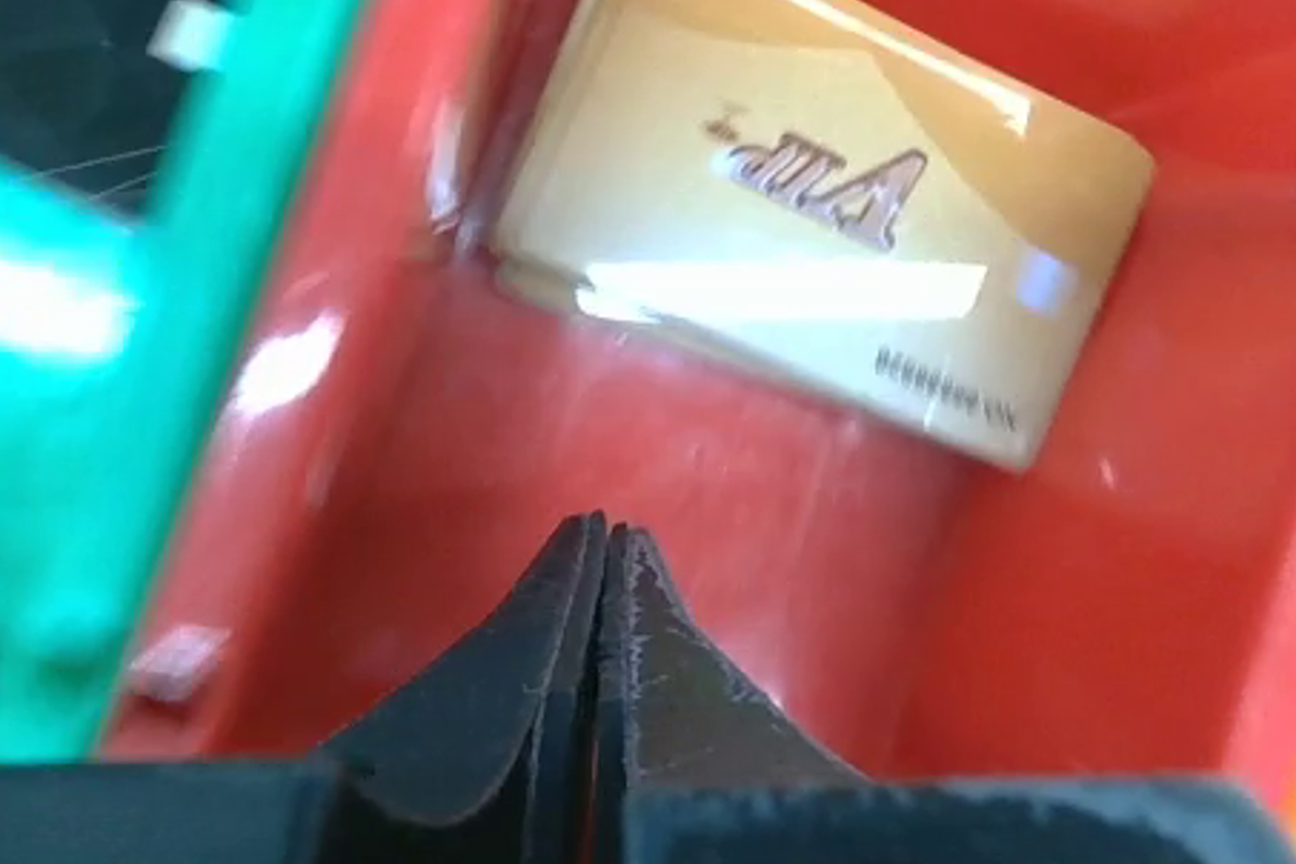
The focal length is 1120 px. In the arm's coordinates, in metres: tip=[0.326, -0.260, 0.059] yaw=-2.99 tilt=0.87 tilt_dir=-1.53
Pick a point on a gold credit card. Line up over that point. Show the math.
Gold credit card: at (768, 173)
Going straight down, the gripper lands at: (587, 515)
Error right in the image ~ 0.024 m
Error up in the image ~ 0.052 m
Image right, in the arm's axes = (cos(yaw), sin(yaw)) = (cos(-2.99), sin(-2.99)) = (-0.989, -0.151)
Image up, in the arm's axes = (-sin(yaw), cos(yaw)) = (0.151, -0.989)
Move = error right * image right + error up * image up = 0.024 * (-0.989, -0.151) + 0.052 * (0.151, -0.989) = (-0.016, -0.055) m
Target = tip + move = (0.326, -0.260) + (-0.016, -0.055) = (0.310, -0.315) m
Length of the move = sqrt((-0.016)**2 + (-0.055)**2) = 0.057 m
Already lined up (within 0.02 m)? 0.057 >= 0.02, so no
